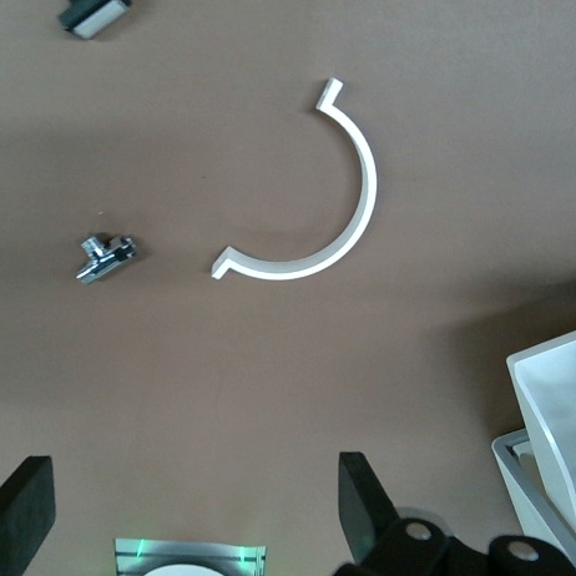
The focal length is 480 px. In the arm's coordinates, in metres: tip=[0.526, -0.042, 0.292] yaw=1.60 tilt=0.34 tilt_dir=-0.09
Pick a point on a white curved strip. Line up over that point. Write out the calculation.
White curved strip: at (232, 258)
Where the gripper would land: (230, 213)
Offset right in the image ≈ 0.002 m
Offset up in the image ≈ -0.039 m
Image right, in the arm's axes = (cos(yaw), sin(yaw)) = (cos(1.60), sin(1.60)) = (-0.029, 1.000)
Image up, in the arm's axes = (-sin(yaw), cos(yaw)) = (-1.000, -0.029)
Move = offset right × image right + offset up × image up = 0.002 × (-0.029, 1.000) + (-0.039) × (-1.000, -0.029) = (0.039, 0.003) m
Goal = tip + move = (0.526, -0.042) + (0.039, 0.003) = (0.565, -0.039) m
Distance to move = √(0.039² + 0.003²) = 0.039 m
Lined up already (within 0.02 m)? 0.039 ≥ 0.02, so no
